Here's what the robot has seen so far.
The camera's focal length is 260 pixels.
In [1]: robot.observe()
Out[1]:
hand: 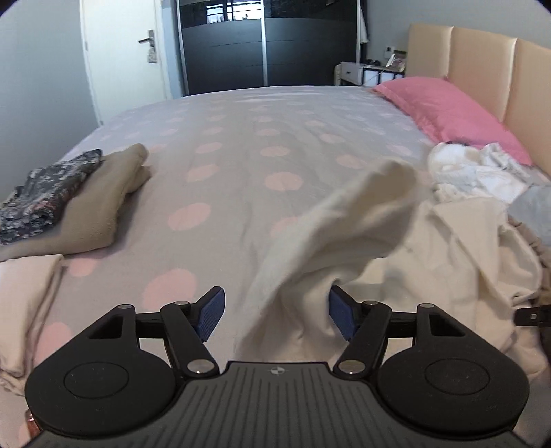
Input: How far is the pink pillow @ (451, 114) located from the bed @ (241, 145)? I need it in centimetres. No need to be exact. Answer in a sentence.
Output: The Euclidean distance from the pink pillow @ (451, 114) to the bed @ (241, 145) measures 76cm.
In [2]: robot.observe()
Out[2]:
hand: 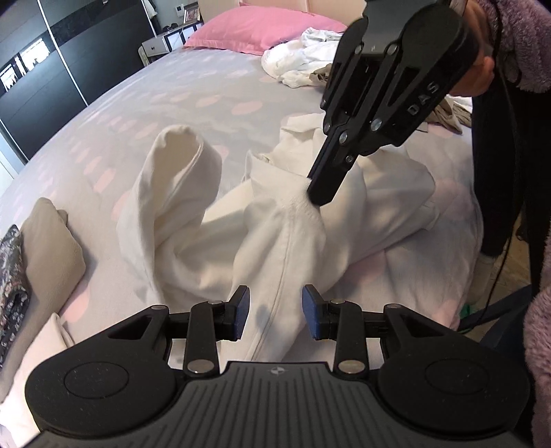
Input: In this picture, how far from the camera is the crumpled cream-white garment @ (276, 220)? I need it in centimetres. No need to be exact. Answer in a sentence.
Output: The depth of the crumpled cream-white garment @ (276, 220) is 18cm.
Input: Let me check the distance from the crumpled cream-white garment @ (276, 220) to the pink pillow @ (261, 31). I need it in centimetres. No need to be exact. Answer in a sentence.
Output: From the crumpled cream-white garment @ (276, 220) to the pink pillow @ (261, 31) it is 103cm.
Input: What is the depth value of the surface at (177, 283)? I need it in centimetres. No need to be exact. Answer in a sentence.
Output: The image puts the surface at (177, 283) at a depth of 17cm.
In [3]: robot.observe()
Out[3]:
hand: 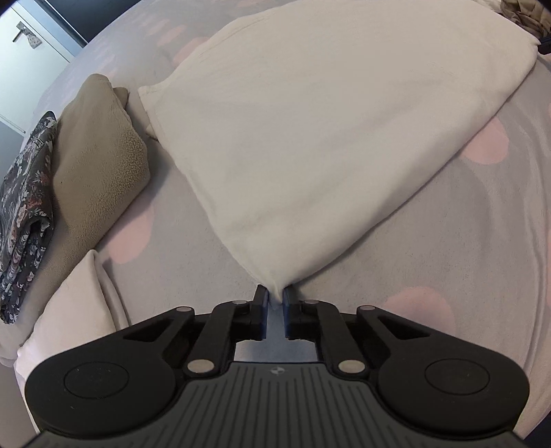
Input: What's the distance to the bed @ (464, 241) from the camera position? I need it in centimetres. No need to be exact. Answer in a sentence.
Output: The distance between the lens and the bed @ (464, 241) is 15cm.
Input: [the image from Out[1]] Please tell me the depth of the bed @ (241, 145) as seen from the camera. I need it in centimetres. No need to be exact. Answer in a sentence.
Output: The z-distance from the camera to the bed @ (241, 145) is 64cm.
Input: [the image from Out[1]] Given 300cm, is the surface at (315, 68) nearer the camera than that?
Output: Yes
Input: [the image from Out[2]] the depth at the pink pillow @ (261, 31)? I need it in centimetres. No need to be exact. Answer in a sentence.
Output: The image puts the pink pillow @ (261, 31) at a depth of 81cm.
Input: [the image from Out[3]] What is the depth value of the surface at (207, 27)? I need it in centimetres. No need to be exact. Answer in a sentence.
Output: The surface at (207, 27) lies at roughly 34cm from the camera.
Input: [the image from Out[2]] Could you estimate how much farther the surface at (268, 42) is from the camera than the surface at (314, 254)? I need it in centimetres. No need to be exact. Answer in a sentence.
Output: Along the depth axis, the surface at (268, 42) lies beyond the surface at (314, 254) by 62cm.
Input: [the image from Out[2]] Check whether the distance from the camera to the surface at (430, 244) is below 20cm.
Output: No
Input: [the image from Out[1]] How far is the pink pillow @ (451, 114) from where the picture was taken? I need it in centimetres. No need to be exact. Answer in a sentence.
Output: Along the camera's viewing axis, the pink pillow @ (451, 114) is 71cm out.
